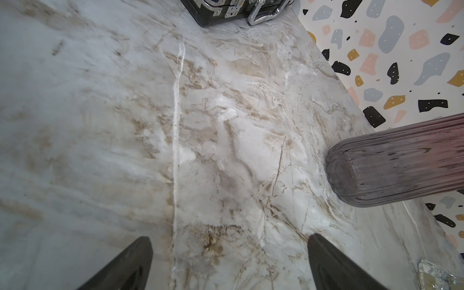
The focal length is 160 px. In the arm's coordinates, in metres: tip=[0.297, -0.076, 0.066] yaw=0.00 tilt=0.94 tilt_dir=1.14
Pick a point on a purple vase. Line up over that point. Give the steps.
Purple vase: pixel (402, 160)
Spot straight below the gripper: (196, 234)
Gap right in the image ≈ 0.222 m
Gap up in the image ≈ 0.070 m
Image right, in the arm's axes = (cos(yaw), sin(yaw)) = (cos(0.00), sin(0.00)) = (1.000, 0.000)
Image up, in the arm's axes = (-sin(yaw), cos(yaw)) = (0.000, 1.000)
Move = gap right × image right + gap up × image up = 0.222 × (1.000, 0.000) + 0.070 × (0.000, 1.000) = (0.222, 0.070) m
Target = tip + move = (0.297, -0.076) + (0.222, 0.070) = (0.519, -0.006) m
Distance to move = √(0.222² + 0.070²) = 0.233 m
Lined up already (within 0.02 m)? 0.233 ≥ 0.02, so no
